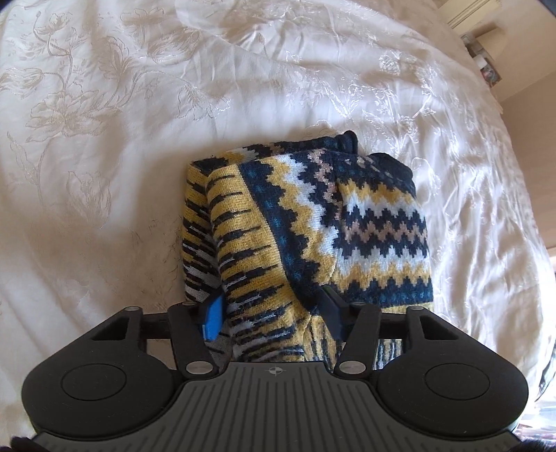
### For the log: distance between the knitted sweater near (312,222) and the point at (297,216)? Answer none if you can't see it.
10mm

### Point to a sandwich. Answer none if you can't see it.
none

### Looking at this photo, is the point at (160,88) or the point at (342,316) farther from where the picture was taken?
the point at (160,88)

